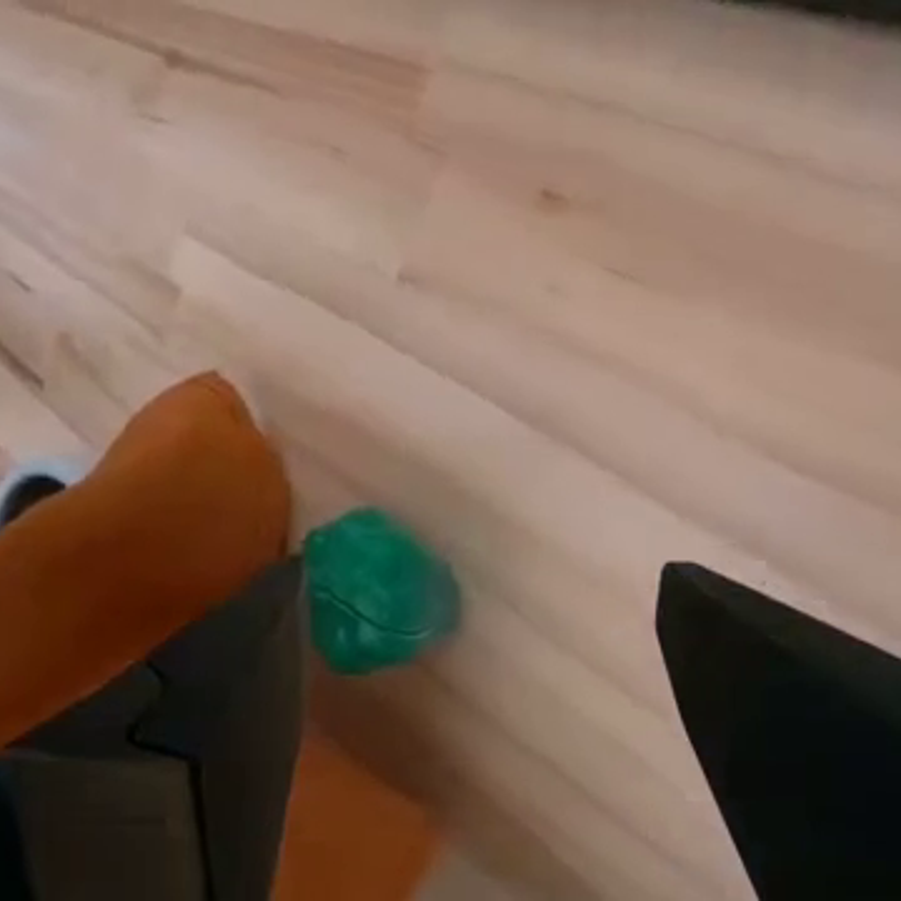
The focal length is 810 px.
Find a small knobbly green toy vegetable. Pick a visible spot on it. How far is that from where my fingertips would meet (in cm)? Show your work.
Where the fingertips would meet: at (484, 598), depth ≈ 10.9 cm
Small knobbly green toy vegetable: at (376, 594), depth ≈ 24.3 cm
Ahead = object depth - fingertip depth = 24.3 - 10.9 = 13.4 cm
Right of the fingertips ≈ -1.9 cm
Down from the fingertips ≈ 2.2 cm
Straight-line distance = sqrt(ahead^2 + right^2 + down^2) = sqrt(13.4^2 + (-1.9)^2 + 2.2^2) = 13.7 cm
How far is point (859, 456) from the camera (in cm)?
21.1
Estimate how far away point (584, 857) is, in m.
0.26
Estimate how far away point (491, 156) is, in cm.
27.5
